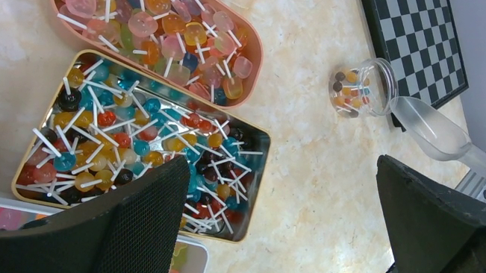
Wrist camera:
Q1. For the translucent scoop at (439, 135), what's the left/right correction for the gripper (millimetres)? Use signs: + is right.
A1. +215

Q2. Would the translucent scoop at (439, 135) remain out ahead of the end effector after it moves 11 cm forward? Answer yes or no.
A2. Yes

